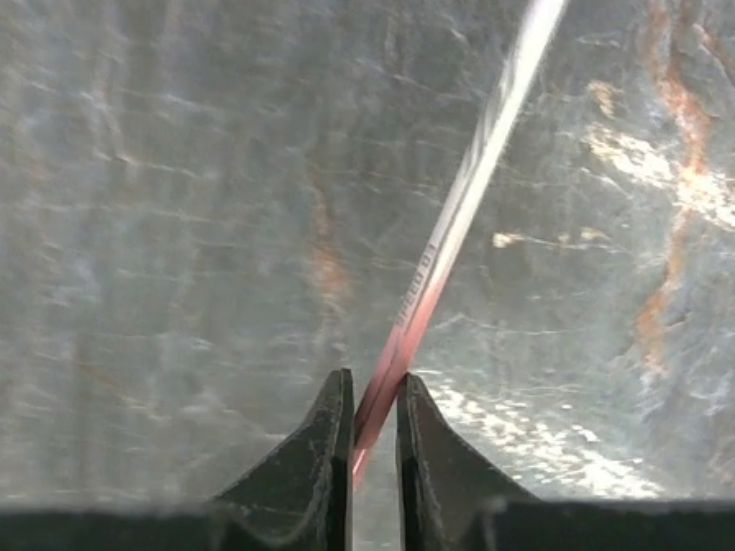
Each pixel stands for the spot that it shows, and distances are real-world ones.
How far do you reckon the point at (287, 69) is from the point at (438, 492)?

147 mm

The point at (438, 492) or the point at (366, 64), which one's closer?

The point at (438, 492)

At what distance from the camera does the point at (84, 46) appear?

204 mm

